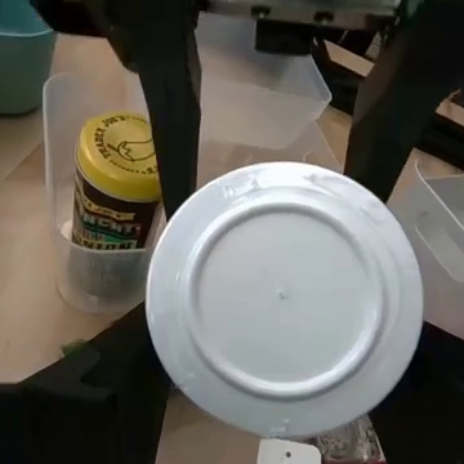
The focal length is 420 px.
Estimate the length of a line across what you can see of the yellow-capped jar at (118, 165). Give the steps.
Physical size ≈ 6.8 cm
Opposite edges: (114, 248), (121, 112)
Size in pixels = √((121 - 114)² + (248 - 112)²) = 136 px
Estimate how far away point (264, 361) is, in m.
0.066
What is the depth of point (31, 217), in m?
0.285
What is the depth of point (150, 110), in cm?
12.2
